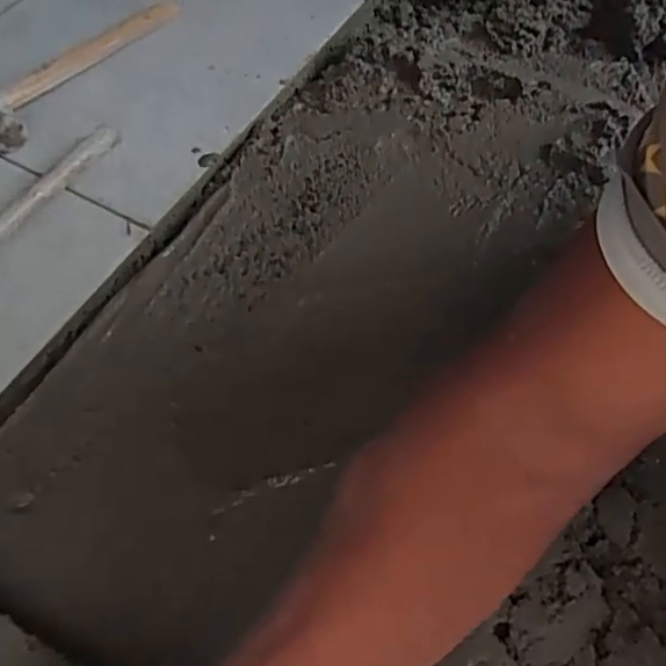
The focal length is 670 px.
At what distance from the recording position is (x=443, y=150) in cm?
62.3

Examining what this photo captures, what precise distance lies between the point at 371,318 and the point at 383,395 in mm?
67

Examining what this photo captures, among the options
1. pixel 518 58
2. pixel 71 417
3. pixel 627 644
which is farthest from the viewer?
pixel 518 58

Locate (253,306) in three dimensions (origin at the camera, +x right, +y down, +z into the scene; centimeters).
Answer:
(-6.6, -2.5, 58.0)

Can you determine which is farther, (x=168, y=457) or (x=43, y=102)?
(x=43, y=102)

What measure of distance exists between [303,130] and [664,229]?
50.6cm

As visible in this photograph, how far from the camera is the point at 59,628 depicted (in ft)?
1.537

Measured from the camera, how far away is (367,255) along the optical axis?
1.893 ft

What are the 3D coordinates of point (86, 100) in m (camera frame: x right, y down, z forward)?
(-0.260, -0.248, 0.700)

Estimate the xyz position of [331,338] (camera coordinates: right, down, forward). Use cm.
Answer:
(0.0, 0.2, 55.0)

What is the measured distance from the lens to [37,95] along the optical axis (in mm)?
710

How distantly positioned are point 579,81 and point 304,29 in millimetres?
331

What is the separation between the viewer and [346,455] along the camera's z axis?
19.89 inches

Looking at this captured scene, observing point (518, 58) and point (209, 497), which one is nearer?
point (209, 497)

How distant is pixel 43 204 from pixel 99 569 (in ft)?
1.086

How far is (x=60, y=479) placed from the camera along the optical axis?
1.753 feet

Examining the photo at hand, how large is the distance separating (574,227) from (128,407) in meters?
0.404

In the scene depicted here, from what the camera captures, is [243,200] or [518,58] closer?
[243,200]

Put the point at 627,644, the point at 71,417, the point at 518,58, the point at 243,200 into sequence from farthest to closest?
the point at 518,58 → the point at 243,200 → the point at 71,417 → the point at 627,644

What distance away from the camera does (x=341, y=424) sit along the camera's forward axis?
515mm

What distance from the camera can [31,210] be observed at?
2.051 ft

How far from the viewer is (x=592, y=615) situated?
1.525ft

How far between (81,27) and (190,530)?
699 mm
